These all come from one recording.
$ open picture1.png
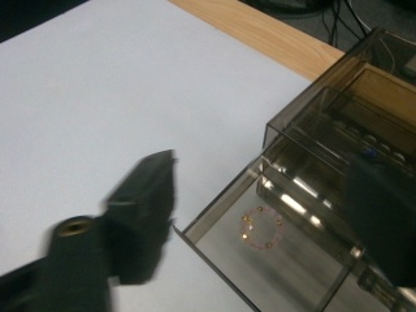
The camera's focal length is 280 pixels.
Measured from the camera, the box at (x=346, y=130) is two hundred fifty-eight millimetres away.
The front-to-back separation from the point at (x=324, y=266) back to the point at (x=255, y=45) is one hundred seventy-eight millimetres.
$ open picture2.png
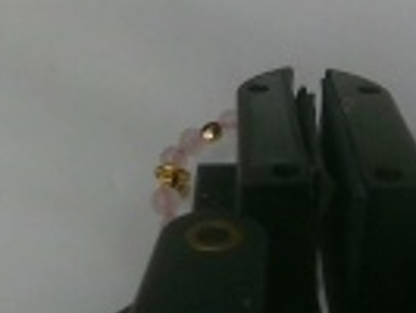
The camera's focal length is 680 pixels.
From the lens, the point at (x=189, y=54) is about one hundred forty millimetres away.
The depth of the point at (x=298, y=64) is one hundred thirty-seven millimetres.
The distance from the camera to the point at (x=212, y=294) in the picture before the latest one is two hundred fifteen millimetres.
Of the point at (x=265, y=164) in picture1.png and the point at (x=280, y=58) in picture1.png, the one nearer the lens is the point at (x=265, y=164) in picture1.png.
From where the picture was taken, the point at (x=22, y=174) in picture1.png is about two hundred ninety-one millimetres away.
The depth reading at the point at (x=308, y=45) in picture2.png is one hundred thirty-nine millimetres.
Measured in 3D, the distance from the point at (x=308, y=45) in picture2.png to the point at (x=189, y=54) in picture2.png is twenty-five millimetres.
